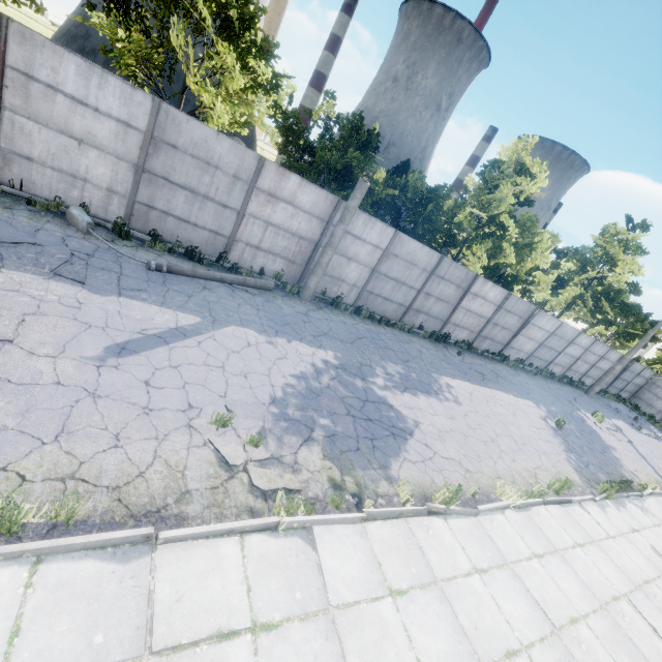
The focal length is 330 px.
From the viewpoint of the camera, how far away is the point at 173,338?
684cm

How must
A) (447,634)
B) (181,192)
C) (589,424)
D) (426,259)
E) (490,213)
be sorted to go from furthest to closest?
1. (589,424)
2. (490,213)
3. (426,259)
4. (181,192)
5. (447,634)

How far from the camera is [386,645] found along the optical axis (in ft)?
13.0

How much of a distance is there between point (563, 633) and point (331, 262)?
11.6m

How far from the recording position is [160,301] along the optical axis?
306 inches

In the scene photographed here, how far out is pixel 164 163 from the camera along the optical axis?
9.60 metres

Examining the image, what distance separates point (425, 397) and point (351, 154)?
9.67m

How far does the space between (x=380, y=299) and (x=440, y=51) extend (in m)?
84.9

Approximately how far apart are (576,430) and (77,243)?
20.5m

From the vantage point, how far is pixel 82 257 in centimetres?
766

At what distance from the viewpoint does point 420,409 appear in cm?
962

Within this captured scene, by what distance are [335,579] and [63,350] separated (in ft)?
17.4

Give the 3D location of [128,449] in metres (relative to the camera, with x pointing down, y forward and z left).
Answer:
(1.58, 4.43, 2.71)

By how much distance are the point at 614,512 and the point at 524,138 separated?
16.8 metres

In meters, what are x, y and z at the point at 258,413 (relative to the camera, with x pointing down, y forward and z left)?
(1.53, 6.16, 1.36)

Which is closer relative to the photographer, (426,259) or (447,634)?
(447,634)

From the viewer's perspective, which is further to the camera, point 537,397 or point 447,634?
point 537,397

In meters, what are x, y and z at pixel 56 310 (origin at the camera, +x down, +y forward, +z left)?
(-0.36, 5.90, 4.90)

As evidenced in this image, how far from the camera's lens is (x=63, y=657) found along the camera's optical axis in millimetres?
2713

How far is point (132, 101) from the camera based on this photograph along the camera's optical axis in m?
8.61

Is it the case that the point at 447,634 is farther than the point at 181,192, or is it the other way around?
the point at 181,192

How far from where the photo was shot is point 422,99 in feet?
248

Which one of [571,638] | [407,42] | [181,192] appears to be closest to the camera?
[571,638]
